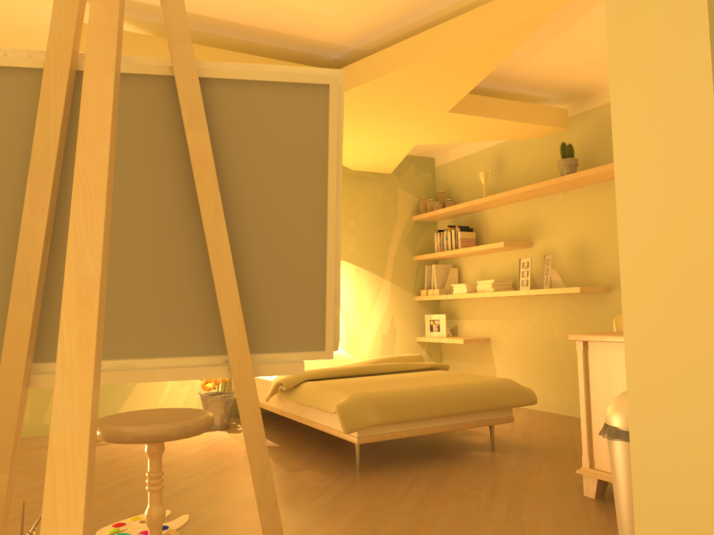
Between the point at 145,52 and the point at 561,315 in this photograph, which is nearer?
the point at 145,52

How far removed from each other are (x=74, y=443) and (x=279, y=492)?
230 centimetres

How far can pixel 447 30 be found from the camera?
10.3 ft

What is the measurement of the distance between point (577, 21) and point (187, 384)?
383cm

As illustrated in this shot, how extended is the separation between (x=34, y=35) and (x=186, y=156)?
8.48 feet

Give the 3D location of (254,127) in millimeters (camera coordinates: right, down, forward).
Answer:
(-241, -332, 1460)

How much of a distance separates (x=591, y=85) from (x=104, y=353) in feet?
13.1

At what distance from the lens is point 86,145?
0.98 meters

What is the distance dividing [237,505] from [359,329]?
3140 millimetres

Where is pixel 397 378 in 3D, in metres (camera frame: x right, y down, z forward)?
(0.25, 0.69, 3.83)

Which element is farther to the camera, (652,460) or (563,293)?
(563,293)

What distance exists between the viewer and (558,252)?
191 inches

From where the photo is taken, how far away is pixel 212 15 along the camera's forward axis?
10.5 ft

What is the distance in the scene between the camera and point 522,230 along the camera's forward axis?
5221mm

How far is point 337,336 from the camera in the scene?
1.59 metres

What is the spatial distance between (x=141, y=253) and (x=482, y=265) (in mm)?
4544

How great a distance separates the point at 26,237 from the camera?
131cm

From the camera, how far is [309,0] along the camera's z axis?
3.08 m

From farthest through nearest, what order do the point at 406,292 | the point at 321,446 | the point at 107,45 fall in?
1. the point at 406,292
2. the point at 321,446
3. the point at 107,45

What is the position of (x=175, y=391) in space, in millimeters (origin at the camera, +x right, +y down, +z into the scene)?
(-1466, 999, 4991)

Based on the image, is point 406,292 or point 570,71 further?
point 406,292

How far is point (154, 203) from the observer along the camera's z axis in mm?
1437

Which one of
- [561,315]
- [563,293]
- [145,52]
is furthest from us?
[561,315]
